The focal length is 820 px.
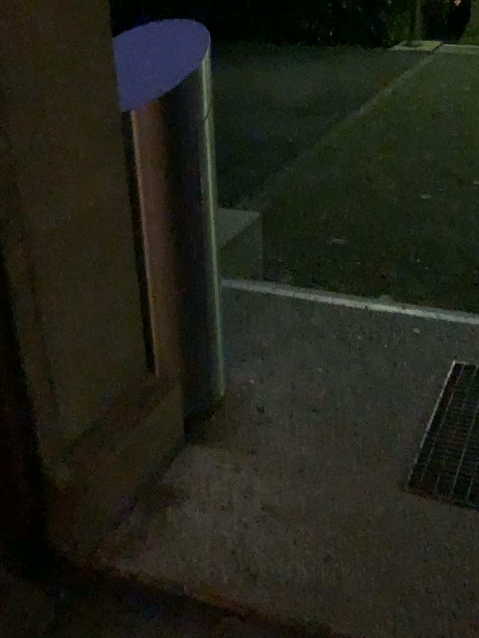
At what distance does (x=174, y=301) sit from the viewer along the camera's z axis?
2136mm

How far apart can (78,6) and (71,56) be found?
0.32 ft

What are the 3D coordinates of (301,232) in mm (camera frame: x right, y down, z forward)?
(364, -507, 4813)

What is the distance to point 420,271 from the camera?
4.35m

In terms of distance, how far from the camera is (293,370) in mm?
2621

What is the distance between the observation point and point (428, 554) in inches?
71.3

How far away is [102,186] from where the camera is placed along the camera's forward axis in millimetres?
1789

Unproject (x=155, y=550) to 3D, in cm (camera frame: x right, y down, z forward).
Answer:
(-19, 53, 186)

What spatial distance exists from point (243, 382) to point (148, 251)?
72 centimetres

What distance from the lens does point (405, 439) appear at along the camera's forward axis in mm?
2265

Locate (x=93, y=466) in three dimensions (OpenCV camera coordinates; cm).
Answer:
(-33, 33, 185)

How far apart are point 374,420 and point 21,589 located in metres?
1.13

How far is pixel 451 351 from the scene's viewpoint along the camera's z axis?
2.70 metres

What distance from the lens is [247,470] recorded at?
2.15 meters

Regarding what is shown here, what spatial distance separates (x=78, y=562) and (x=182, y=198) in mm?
907

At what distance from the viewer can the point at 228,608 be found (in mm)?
1702

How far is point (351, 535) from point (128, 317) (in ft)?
2.45
